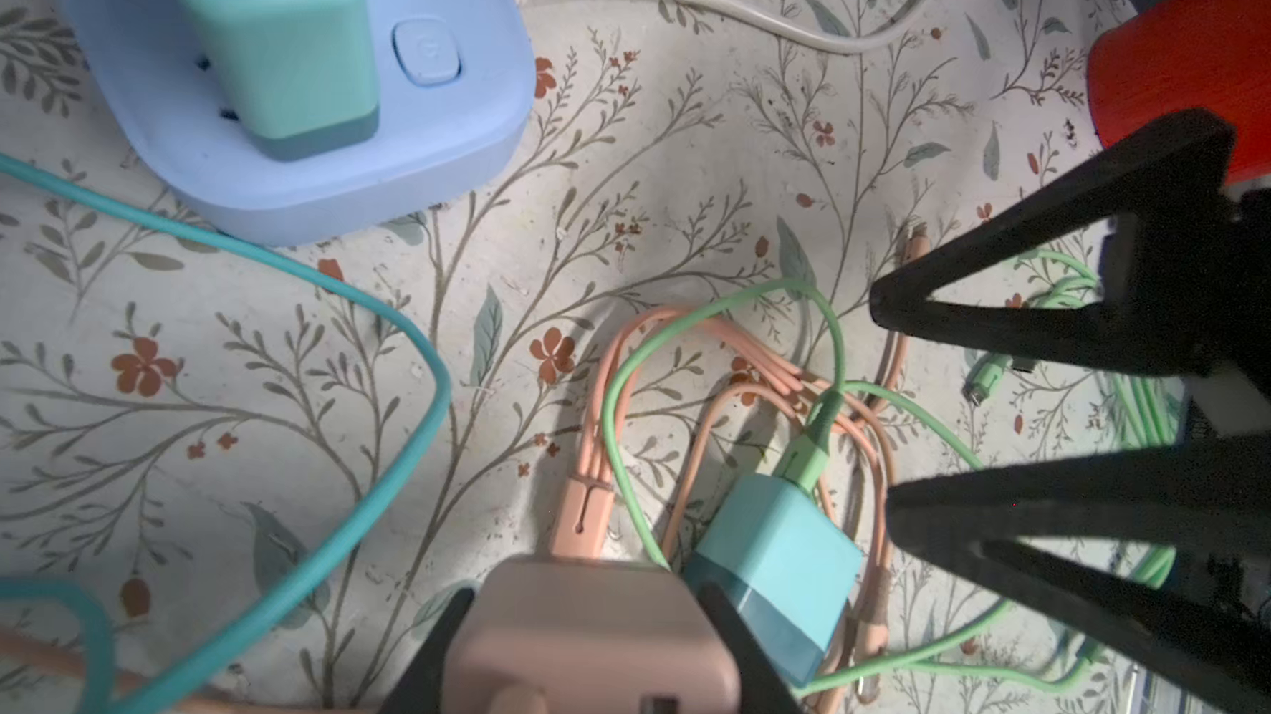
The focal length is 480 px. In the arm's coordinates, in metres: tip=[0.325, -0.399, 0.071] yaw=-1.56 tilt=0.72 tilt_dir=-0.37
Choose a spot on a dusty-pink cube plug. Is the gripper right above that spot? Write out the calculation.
Dusty-pink cube plug: pixel (587, 652)
Where the gripper would land: (579, 616)
Gap right in the picture ≈ -0.009 m
Gap up in the picture ≈ 0.005 m, after correcting for the viewing angle (in raw pixels, the point is below the landing spot)
Picture right, in the arm's axes = (cos(yaw), sin(yaw)) = (cos(-1.56), sin(-1.56)) = (0.011, -1.000)
Picture up, in the arm's axes = (-sin(yaw), cos(yaw)) = (1.000, 0.011)
Move = gap right × picture right + gap up × picture up = -0.009 × (0.011, -1.000) + 0.005 × (1.000, 0.011) = (0.005, 0.009) m
Target = tip + move = (0.325, -0.399) + (0.005, 0.009) = (0.330, -0.390) m
Distance to move = √(0.005² + 0.009²) = 0.010 m
Lined up (within 0.02 m)? 0.010 < 0.02, so yes
